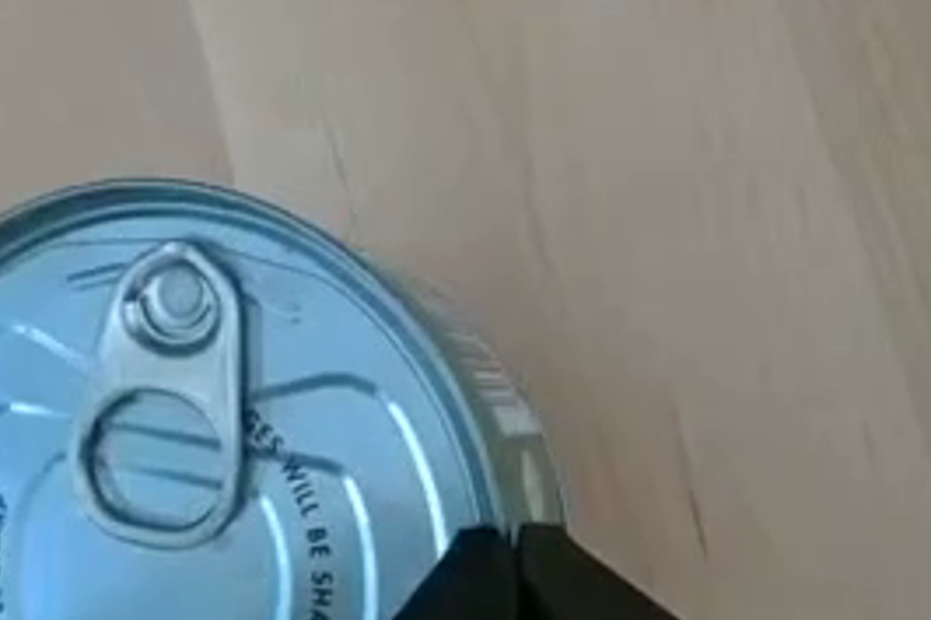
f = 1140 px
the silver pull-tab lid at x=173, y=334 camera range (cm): 11.6
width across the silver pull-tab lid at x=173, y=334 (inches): 0.7
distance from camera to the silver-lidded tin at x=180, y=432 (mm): 116
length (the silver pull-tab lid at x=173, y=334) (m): 0.031
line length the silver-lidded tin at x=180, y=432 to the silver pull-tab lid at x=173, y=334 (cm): 1.0
